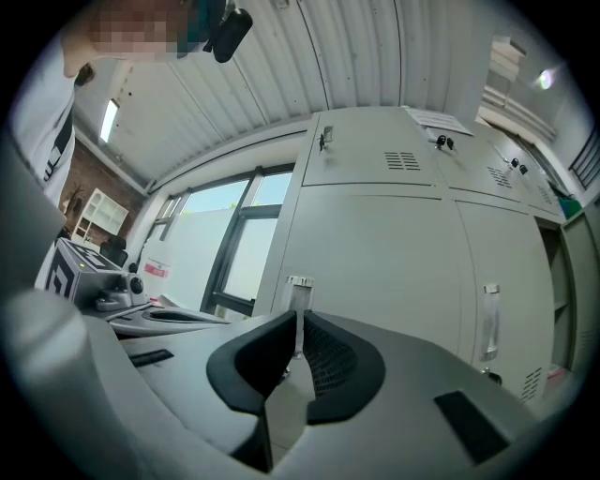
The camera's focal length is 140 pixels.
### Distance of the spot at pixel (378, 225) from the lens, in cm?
19.2

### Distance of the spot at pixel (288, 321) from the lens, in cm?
9.4

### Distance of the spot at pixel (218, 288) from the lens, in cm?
106.9

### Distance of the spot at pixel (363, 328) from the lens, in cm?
7.5

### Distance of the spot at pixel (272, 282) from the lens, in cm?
20.2

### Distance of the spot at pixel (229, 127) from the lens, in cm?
142.0

